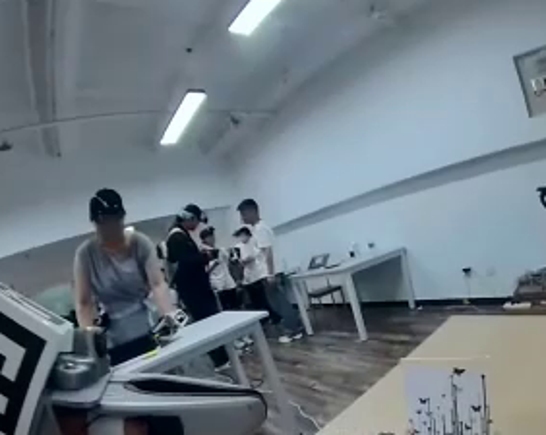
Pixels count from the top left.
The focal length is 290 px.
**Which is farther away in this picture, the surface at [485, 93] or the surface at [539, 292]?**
surface at [485, 93]

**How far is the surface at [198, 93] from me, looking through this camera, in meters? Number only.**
3.01

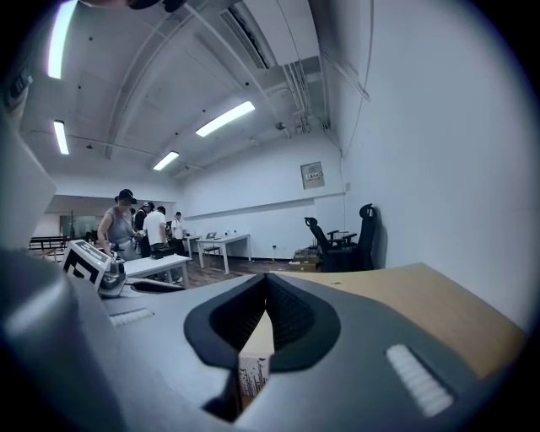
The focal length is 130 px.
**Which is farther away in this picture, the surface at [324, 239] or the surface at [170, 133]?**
surface at [170, 133]

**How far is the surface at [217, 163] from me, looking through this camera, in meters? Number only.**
3.54

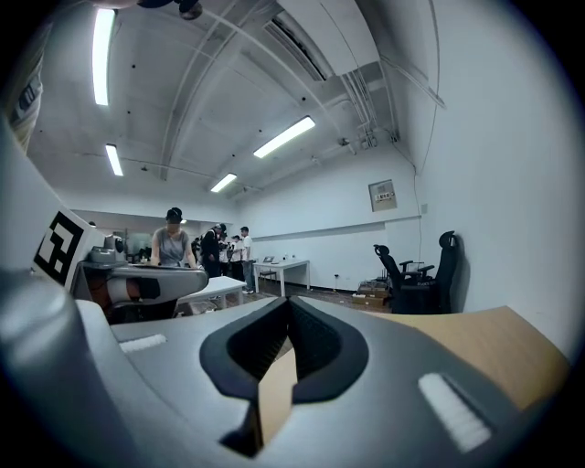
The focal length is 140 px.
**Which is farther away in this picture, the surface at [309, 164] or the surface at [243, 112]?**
surface at [309, 164]

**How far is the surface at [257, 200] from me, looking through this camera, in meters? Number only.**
4.38

